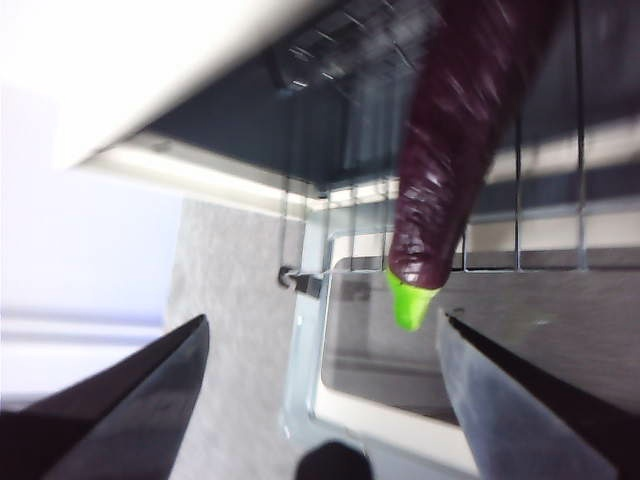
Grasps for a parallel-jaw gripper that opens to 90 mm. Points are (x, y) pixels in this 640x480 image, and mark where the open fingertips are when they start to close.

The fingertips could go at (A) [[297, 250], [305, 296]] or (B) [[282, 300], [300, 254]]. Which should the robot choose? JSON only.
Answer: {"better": "B", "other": "slips"}

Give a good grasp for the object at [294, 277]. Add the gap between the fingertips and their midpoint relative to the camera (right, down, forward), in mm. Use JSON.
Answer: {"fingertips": [[292, 307], [295, 247]], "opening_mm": 54, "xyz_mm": [-30, 35, 402]}

